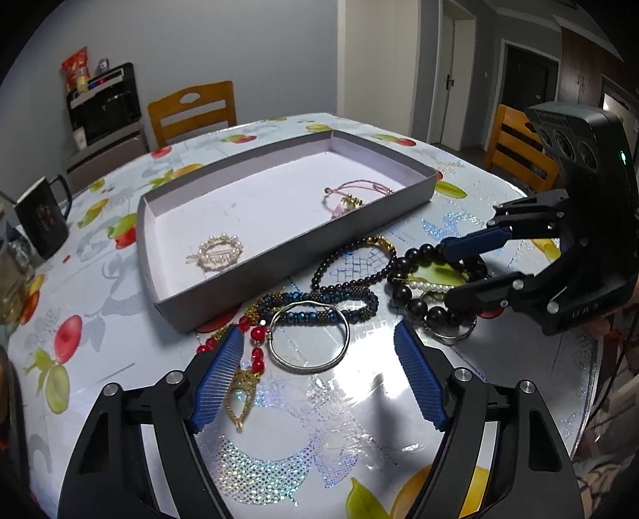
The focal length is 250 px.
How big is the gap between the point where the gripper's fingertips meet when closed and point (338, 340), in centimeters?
2.4

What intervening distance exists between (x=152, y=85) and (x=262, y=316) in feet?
4.583

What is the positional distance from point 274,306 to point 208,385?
0.093 meters

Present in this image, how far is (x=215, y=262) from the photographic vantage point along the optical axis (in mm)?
192

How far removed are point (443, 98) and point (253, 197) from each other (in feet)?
11.073

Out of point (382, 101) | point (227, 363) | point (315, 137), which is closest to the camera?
point (227, 363)

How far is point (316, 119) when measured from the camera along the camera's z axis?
0.561 meters

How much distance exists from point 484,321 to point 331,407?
125 millimetres

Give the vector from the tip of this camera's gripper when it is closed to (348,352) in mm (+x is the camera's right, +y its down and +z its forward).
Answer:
(18, 18, 11)

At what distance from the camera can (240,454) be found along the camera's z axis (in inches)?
3.79

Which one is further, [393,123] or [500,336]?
[393,123]

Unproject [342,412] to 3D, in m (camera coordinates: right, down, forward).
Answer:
(0.012, 0.080, 0.115)

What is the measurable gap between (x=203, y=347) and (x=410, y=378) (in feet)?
0.385

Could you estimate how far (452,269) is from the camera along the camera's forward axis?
0.186m

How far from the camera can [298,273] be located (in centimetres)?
18.6

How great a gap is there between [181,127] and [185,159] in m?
0.727

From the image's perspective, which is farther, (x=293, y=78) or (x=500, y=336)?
(x=293, y=78)

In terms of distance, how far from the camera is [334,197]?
0.262 metres

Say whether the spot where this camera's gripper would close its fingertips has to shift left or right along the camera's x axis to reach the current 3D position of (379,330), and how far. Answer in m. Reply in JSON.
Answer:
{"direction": "right", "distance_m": 0.039}

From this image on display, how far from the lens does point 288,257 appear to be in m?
0.167

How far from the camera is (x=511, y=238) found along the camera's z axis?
146 mm

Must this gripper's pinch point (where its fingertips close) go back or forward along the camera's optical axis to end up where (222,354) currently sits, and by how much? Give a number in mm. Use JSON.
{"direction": "back", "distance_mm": 42}

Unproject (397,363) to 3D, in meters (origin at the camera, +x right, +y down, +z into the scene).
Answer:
(0.046, 0.059, 0.135)

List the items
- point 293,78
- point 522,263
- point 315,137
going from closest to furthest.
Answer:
point 522,263
point 315,137
point 293,78

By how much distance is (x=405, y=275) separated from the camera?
0.581ft

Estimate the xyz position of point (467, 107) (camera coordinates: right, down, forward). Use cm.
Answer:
(191.8, -203.0, 228.1)
